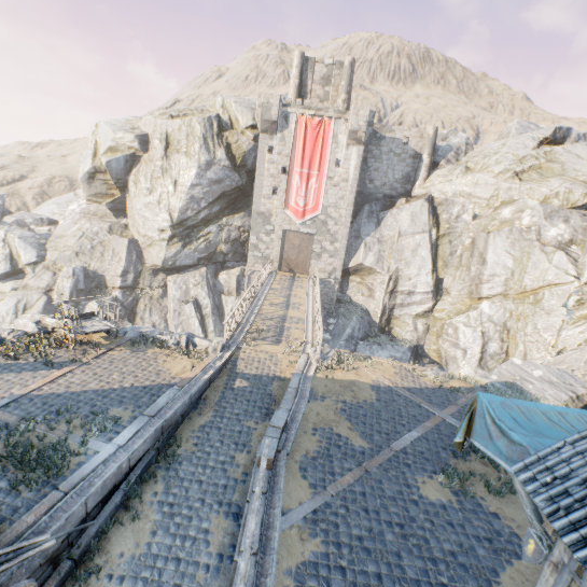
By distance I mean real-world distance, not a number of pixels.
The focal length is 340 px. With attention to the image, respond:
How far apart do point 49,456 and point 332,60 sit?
37291mm

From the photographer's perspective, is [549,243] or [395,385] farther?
[549,243]

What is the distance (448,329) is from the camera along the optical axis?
27033mm

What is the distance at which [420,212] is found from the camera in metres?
31.4

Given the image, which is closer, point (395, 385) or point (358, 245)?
point (395, 385)

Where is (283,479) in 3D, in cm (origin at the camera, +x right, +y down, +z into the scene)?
(-25, 468, 848)

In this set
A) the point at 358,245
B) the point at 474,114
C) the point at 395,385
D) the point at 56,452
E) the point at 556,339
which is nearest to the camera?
the point at 56,452

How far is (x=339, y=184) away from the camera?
3098 centimetres

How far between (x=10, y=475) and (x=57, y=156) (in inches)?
2999

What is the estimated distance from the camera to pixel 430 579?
6677 millimetres

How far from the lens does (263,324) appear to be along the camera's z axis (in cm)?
1873

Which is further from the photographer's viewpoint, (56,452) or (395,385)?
(395,385)

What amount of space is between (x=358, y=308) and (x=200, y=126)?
2191cm

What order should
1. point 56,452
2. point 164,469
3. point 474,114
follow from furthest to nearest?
point 474,114 → point 164,469 → point 56,452

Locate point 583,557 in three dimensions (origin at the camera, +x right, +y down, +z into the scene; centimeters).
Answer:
(314, 286, 372)

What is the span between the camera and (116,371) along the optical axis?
12.4 metres

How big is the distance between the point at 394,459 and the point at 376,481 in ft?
4.06

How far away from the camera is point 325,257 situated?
3265 cm

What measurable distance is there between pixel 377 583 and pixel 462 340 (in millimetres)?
21766

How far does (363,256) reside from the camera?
32.3 metres

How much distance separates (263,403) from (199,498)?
13.4 ft

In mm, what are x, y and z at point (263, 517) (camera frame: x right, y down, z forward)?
(-659, 4875, 7318)

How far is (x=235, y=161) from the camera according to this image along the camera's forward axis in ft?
108
